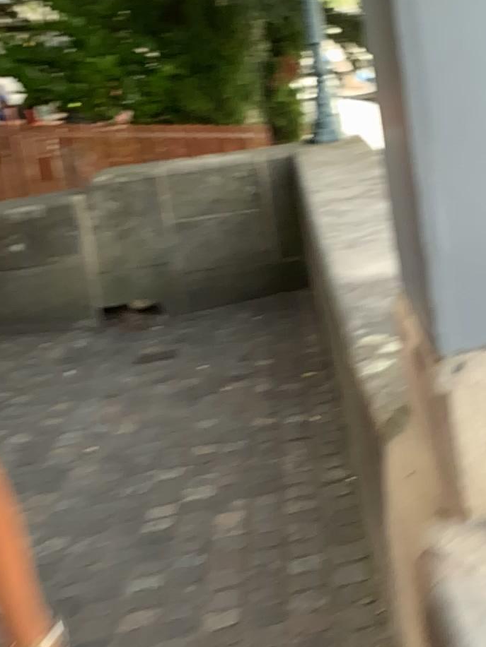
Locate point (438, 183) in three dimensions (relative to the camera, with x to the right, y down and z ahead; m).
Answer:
(0.25, -0.18, 1.42)

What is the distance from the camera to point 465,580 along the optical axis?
1376 millimetres

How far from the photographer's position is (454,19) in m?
1.37

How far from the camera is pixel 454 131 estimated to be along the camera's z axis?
55.4 inches

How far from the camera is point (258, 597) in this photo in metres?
2.87

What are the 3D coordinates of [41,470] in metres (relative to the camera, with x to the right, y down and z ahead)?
(-0.70, 0.51, 4.10)

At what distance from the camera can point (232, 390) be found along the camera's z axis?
15.1 feet

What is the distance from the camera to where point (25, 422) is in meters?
4.67

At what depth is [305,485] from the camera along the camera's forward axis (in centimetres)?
349

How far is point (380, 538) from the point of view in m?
2.18

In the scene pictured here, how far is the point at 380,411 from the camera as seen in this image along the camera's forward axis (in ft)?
6.80
